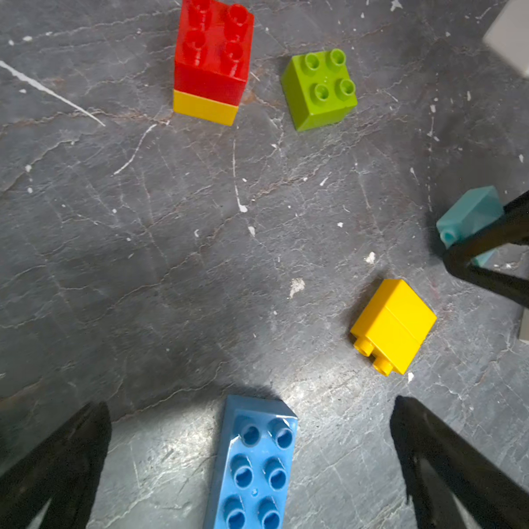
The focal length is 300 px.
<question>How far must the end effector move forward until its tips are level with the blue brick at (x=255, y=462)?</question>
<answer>16 millimeters</answer>
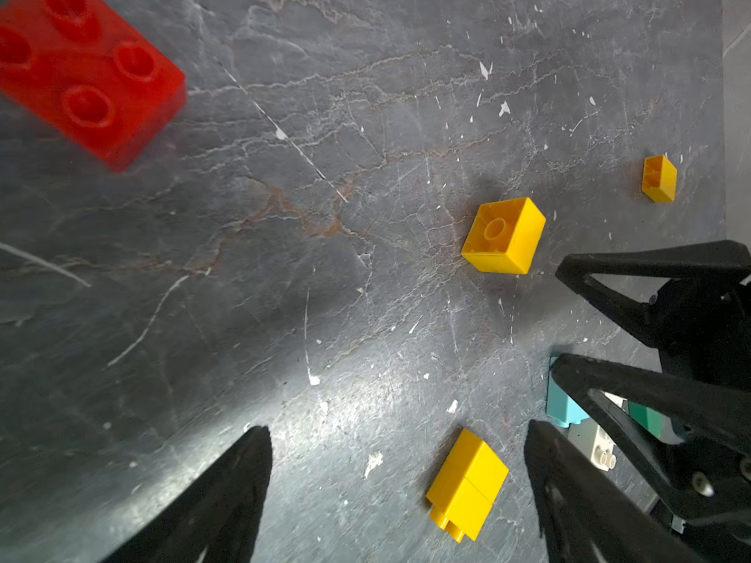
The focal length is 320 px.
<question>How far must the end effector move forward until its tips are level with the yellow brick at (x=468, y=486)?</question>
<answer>35 millimeters</answer>
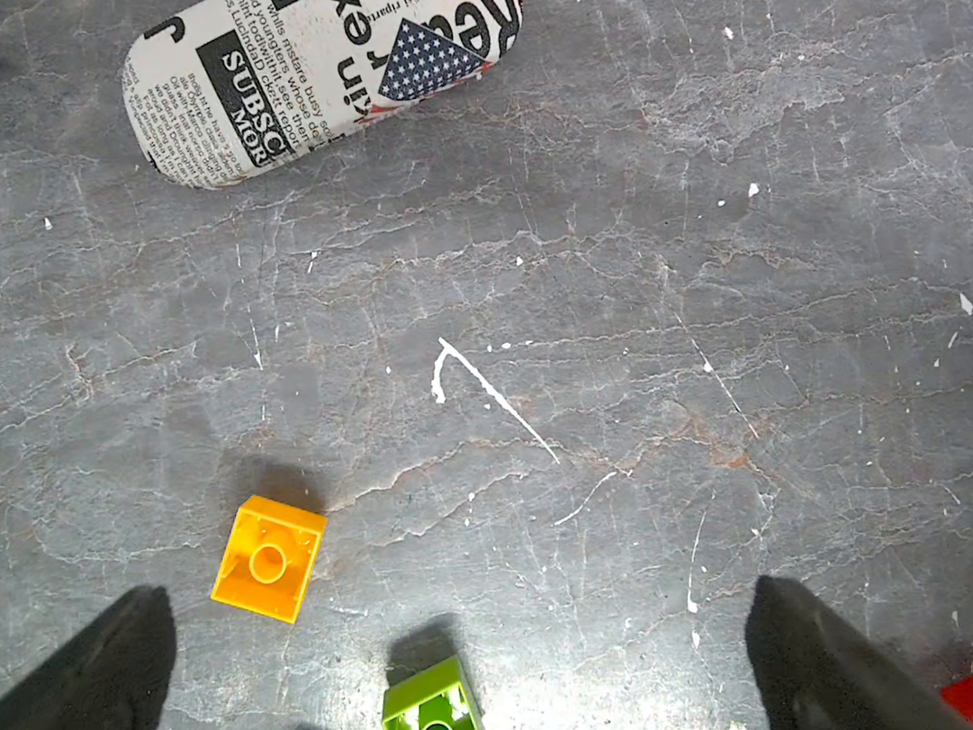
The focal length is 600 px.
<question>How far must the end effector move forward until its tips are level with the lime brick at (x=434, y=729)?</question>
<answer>67 millimeters</answer>
